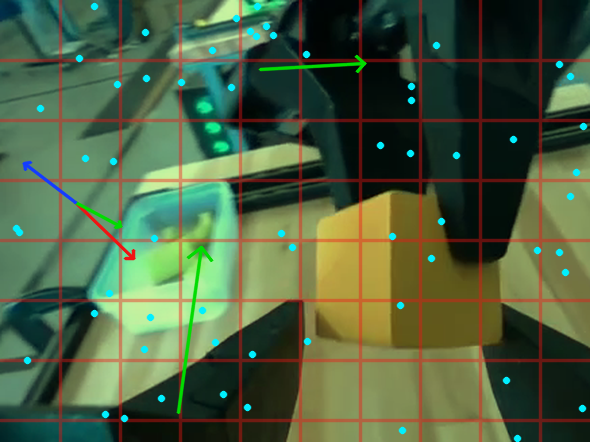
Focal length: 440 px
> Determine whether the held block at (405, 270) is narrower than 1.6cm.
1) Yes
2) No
2)
